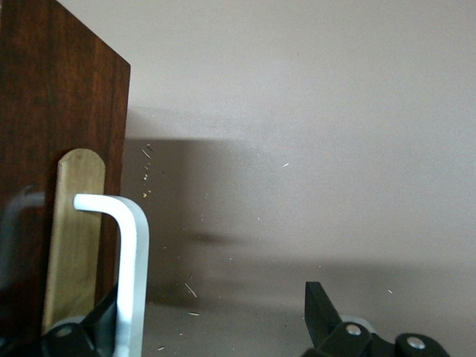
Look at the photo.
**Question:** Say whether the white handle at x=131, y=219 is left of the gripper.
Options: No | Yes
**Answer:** Yes

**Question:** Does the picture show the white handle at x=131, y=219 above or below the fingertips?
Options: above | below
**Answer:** above

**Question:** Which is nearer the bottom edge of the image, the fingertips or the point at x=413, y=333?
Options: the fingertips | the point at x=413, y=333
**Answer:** the point at x=413, y=333

